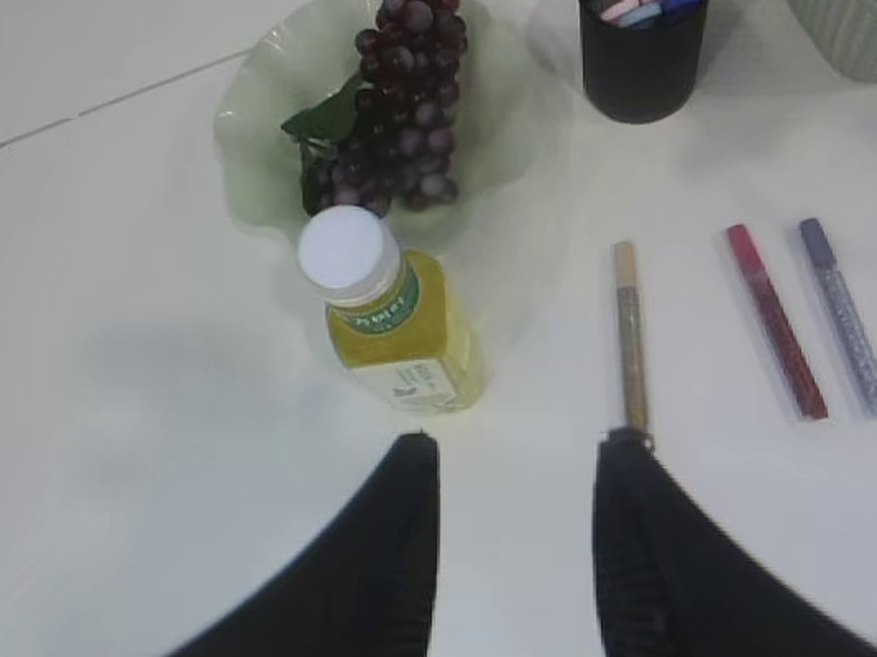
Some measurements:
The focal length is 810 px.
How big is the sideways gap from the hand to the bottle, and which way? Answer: 2 in to the left
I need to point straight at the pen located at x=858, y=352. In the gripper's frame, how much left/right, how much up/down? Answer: 8 in to the right; 6 in down
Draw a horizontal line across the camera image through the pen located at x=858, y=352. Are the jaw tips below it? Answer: yes
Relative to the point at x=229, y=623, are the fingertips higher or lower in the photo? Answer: higher
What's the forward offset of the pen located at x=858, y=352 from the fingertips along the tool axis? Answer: 13 in
